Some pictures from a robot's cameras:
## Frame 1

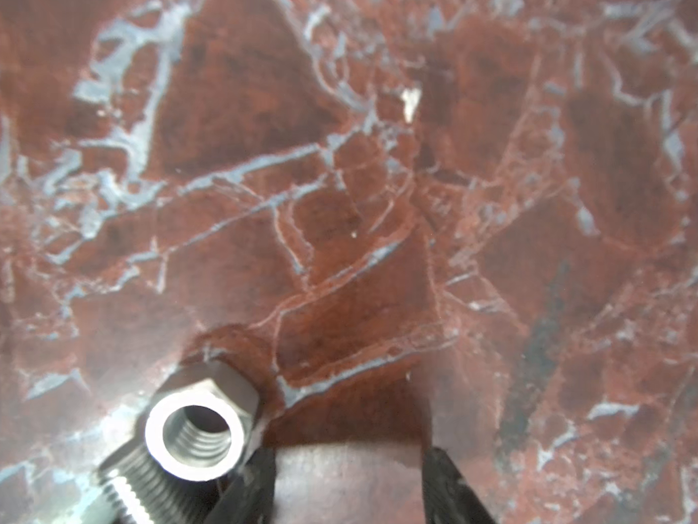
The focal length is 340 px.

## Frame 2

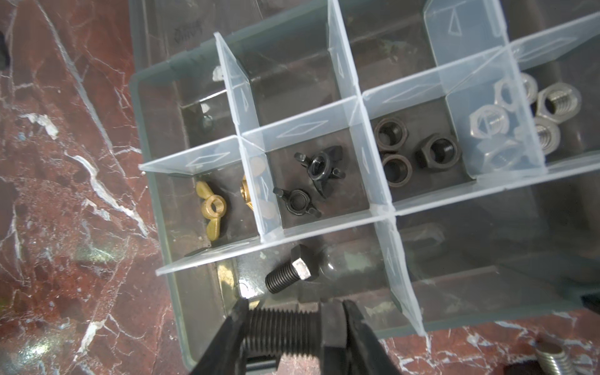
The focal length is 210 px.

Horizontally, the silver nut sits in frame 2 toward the right.
